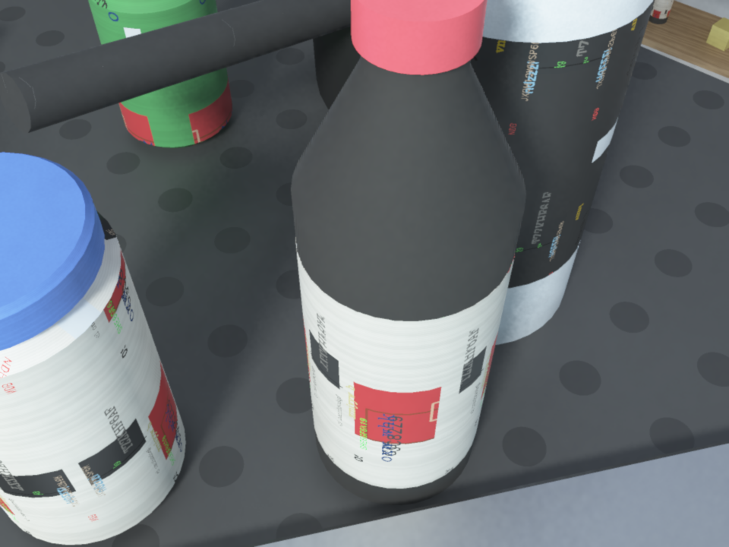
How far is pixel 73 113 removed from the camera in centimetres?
28.6

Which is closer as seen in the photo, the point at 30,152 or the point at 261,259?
the point at 261,259

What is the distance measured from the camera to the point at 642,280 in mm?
375

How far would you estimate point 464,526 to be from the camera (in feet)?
0.938

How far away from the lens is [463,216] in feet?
0.638

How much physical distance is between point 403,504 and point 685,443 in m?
0.118

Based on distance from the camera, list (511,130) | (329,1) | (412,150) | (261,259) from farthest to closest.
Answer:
1. (261,259)
2. (329,1)
3. (511,130)
4. (412,150)

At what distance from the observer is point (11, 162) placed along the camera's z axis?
0.753 ft

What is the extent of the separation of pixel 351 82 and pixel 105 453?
144 mm

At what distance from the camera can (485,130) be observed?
7.60 inches

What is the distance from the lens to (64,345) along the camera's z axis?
21.2cm

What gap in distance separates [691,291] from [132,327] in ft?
0.847

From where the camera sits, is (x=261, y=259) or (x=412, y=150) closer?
(x=412, y=150)

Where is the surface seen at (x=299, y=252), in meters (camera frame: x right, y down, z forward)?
(-0.018, -0.006, 0.225)

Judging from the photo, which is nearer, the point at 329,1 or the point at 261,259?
the point at 329,1

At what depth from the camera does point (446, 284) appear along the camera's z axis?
0.666 ft

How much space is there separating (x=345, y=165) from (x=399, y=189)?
0.048 ft

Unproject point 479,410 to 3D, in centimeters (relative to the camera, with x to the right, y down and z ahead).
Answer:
(4.1, 4.9, 28.6)

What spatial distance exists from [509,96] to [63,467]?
0.181m

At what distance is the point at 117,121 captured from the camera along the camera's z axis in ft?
1.478

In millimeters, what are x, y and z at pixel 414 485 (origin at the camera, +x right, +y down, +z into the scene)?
(18, 78, 292)

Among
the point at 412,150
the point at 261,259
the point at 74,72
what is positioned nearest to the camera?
the point at 412,150

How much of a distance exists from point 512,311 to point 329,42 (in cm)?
17.8
